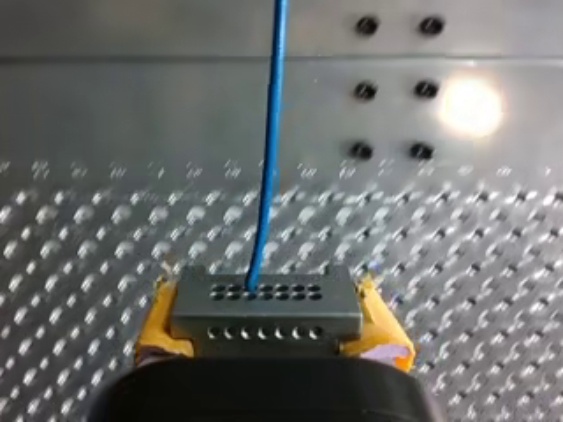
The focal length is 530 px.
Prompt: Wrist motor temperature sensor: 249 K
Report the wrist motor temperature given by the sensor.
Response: 249 K

Prompt: Where along the depth axis is the spot at pixel (414,315), counting from the camera? [metres] Leave out the unit.
Response: 0.298

Prompt: What's the camera's distance to the spot at pixel (285,113)? [metres] Leave out the unit.
Response: 0.268

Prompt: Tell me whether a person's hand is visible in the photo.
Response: No, there is no person's hand in view.

Prompt: Given the spot at pixel (472,78) and the grey connector at pixel (268,305), return the one closer to the camera.
Response: grey connector at pixel (268,305)

Prompt: Find the real distance, not the image one, between the spot at pixel (414,315) and the grey connector at pixel (268,305). [metres] Leave out the unit.
Response: 0.202

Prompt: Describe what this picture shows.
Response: A grey block with rows of holes sits between orange-yellow gripper fingers, with a blue cable running up from it in front of a shiny metal surface covered in small raised bumps.

